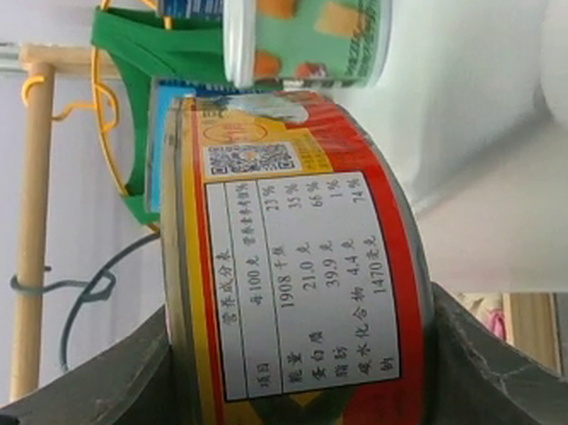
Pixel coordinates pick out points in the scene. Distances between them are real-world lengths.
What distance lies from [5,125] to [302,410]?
0.865 meters

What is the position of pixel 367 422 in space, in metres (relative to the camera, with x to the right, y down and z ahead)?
(0.015, 0.036, 0.114)

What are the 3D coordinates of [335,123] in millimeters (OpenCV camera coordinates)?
(11, -18, 138)

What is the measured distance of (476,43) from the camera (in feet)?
0.633

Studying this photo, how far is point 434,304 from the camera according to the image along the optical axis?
0.394 feet

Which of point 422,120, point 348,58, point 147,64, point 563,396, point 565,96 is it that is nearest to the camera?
point 563,396

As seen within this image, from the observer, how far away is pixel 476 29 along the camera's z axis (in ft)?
0.636

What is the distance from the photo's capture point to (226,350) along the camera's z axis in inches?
4.20

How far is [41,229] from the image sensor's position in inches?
29.49

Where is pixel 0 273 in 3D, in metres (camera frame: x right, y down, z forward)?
(-0.351, 0.077, 0.844)

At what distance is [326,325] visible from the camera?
109 mm

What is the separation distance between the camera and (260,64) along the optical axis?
0.301 m

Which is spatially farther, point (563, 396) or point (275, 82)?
point (275, 82)

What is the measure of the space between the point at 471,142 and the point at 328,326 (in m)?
0.102

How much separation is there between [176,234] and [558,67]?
84 millimetres

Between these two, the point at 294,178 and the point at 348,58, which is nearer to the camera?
the point at 294,178

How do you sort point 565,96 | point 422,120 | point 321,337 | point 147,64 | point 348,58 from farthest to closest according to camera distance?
point 147,64, point 348,58, point 422,120, point 565,96, point 321,337

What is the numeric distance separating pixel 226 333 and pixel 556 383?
0.050 metres

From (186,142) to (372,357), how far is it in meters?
0.054

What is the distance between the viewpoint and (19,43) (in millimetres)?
888

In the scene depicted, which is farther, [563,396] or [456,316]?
[456,316]

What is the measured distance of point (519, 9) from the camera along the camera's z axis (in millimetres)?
163

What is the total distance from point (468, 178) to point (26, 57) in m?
0.691
